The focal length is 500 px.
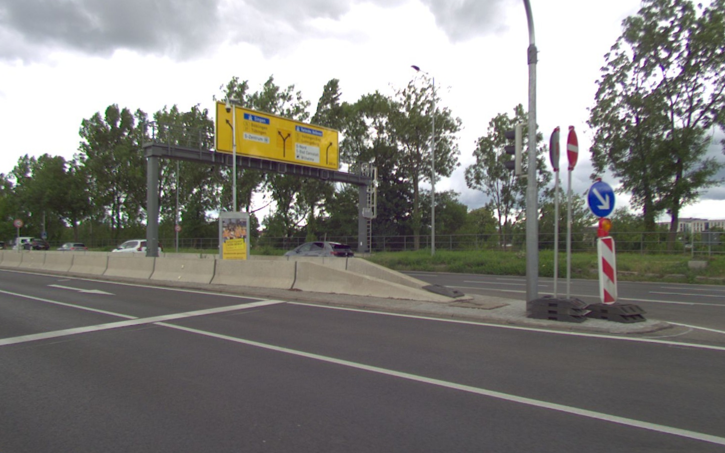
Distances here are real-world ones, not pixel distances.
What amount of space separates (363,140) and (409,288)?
1179 inches

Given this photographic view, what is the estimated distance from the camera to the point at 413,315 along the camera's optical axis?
9.61 metres

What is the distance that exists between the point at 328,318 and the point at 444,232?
1214 inches

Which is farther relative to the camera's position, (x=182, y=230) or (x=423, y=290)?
(x=182, y=230)

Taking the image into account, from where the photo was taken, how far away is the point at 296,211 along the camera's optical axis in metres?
50.2

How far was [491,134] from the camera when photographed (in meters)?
35.9

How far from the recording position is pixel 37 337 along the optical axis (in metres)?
8.92

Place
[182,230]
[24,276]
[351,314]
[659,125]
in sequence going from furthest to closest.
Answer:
1. [182,230]
2. [659,125]
3. [24,276]
4. [351,314]

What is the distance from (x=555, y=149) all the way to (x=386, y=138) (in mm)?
31624

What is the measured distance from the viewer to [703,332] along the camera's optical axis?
25.2ft

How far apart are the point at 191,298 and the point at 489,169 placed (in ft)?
95.7

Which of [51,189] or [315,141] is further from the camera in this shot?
[51,189]

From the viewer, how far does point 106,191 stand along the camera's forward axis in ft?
247

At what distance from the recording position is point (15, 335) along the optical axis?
9142 mm

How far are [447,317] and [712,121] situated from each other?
25396 millimetres

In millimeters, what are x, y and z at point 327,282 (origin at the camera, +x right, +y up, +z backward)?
(-866, -1343, -12228)

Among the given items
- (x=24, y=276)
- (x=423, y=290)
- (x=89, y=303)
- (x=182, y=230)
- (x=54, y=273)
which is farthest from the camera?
(x=182, y=230)

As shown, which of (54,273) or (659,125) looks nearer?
(54,273)

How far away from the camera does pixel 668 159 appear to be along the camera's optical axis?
2801cm

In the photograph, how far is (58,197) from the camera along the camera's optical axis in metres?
62.5

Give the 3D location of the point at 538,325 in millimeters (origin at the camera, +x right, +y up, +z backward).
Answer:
(2829, -1557, -8045)

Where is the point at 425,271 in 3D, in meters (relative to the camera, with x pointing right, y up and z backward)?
(3.61, -2.51, -28.46)

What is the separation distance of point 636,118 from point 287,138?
2124 centimetres
